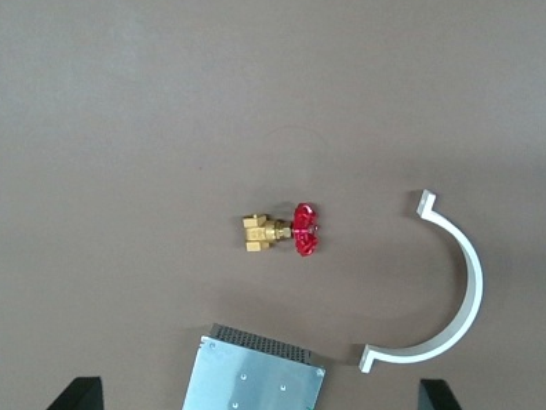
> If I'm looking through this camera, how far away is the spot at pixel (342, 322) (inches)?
It's 22.4 inches away.
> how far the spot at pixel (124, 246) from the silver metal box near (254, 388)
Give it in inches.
Approximately 7.9 inches.
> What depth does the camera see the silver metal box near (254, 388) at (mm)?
Around 544 millimetres.
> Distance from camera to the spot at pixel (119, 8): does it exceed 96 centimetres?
Nope
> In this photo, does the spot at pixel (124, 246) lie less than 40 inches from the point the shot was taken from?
Yep
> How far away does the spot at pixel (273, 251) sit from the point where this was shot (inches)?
The depth is 22.1 inches.
